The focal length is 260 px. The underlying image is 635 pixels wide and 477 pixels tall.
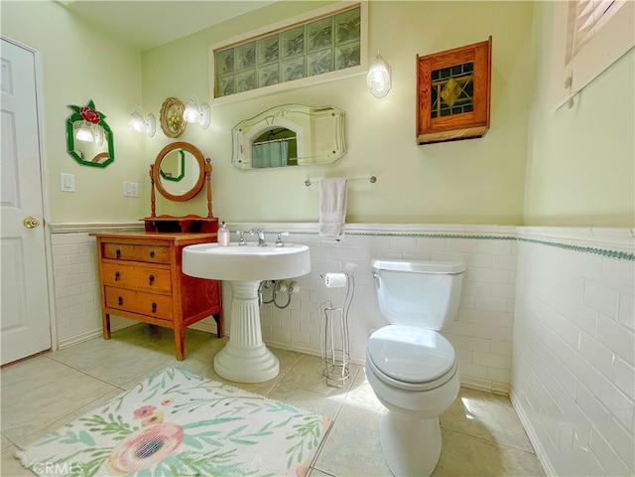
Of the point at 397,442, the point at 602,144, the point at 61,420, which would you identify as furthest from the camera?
the point at 61,420

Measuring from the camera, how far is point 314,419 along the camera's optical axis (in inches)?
47.0

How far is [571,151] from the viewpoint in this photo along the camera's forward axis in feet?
3.11

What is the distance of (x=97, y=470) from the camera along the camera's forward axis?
3.11 ft

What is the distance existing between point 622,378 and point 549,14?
1.41 metres

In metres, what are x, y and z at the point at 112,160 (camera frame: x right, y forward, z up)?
(-1.66, 2.11, 0.63)

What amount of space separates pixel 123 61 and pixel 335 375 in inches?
115

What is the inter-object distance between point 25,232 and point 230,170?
1334 millimetres

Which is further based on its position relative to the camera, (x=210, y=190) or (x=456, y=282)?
(x=210, y=190)

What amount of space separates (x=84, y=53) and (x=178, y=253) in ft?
5.64

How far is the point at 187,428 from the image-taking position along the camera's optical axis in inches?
45.0

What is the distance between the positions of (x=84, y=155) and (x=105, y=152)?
0.14 metres

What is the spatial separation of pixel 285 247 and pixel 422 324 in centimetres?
85

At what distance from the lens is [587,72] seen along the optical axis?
838 mm

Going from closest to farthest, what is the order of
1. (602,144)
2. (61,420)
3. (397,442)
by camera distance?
(602,144), (397,442), (61,420)

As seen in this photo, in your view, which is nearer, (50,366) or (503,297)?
(503,297)

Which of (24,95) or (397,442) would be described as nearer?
(397,442)

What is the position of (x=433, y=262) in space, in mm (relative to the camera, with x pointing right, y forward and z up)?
(573, 1295, -120)

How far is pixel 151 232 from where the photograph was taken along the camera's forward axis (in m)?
2.14

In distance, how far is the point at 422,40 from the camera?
1.46 m

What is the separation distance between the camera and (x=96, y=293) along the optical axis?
2018mm

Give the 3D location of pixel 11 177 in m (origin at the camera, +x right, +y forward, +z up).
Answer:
(-1.88, 1.61, 0.37)

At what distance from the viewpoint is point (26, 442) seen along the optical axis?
106 centimetres
